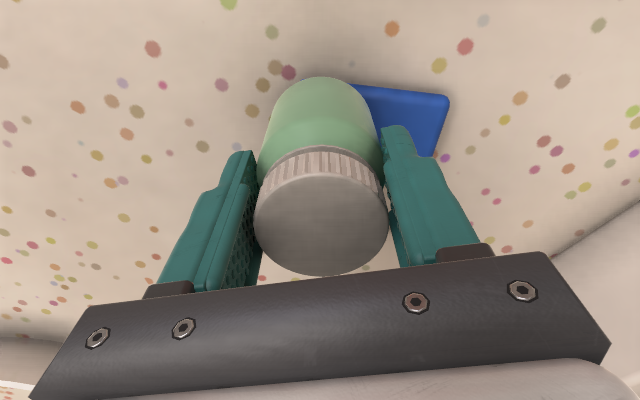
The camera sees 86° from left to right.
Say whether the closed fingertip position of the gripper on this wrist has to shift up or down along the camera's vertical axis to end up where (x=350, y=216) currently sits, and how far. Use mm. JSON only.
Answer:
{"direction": "down", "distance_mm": 21}

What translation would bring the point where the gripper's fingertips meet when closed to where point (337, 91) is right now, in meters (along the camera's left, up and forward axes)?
(-0.008, 0.035, 0.006)

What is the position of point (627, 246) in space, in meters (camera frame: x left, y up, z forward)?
(-0.213, -0.032, 0.237)

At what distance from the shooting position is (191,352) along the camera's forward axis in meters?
0.060

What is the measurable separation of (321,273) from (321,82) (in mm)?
92

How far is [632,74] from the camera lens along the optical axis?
0.196 meters

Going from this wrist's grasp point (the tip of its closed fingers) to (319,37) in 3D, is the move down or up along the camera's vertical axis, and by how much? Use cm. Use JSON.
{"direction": "up", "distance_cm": 7.3}

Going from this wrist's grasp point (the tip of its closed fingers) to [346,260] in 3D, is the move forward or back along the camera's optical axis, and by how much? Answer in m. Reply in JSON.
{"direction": "back", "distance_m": 0.025}

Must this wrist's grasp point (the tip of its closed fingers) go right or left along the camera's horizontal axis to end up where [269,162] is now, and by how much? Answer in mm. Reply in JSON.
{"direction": "left", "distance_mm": 20}

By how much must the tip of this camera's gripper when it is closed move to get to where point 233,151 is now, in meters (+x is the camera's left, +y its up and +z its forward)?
(0.057, 0.017, 0.073)

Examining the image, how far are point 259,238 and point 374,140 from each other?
0.195ft

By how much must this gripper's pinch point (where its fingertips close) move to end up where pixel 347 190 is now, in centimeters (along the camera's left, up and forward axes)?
(-0.8, -1.2, -4.4)

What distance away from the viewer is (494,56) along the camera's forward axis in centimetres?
19.1

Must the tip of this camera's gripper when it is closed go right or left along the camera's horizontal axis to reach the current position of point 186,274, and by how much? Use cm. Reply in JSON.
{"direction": "left", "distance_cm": 3.5}

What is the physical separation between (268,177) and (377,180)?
0.039 meters

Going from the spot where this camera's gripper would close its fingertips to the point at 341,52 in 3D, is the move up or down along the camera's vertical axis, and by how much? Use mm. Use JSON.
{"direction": "up", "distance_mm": 67}

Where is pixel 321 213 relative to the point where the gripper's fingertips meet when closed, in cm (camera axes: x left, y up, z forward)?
(0.0, -2.0, -3.8)

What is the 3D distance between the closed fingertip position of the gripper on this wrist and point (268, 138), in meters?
0.027

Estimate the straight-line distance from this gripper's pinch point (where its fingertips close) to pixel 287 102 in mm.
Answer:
34

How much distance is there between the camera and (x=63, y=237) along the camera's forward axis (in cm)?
27.0
